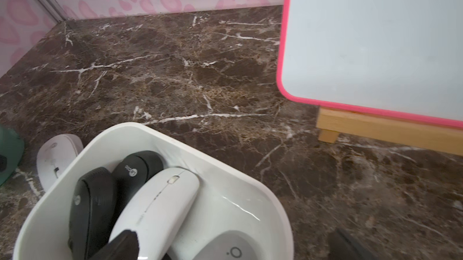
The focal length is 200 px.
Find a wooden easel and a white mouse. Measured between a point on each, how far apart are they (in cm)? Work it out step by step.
Wooden easel: pixel (383, 127), depth ~ 18.7 cm
White mouse: pixel (153, 215), depth ~ 19.4 cm
Gap in the image plane ~ 23.6 cm
Depth gap = 19.4 - 18.7 = 0.7 cm
Straight-line distance = sqrt(gap in the image plane**2 + depth gap**2) = sqrt(23.6**2 + 0.7**2) = 23.6 cm
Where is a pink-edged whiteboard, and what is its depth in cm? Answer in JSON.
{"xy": [396, 32], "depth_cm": 16.5}
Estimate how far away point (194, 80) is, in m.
0.357
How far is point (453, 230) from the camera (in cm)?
18.3
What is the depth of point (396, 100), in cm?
18.9
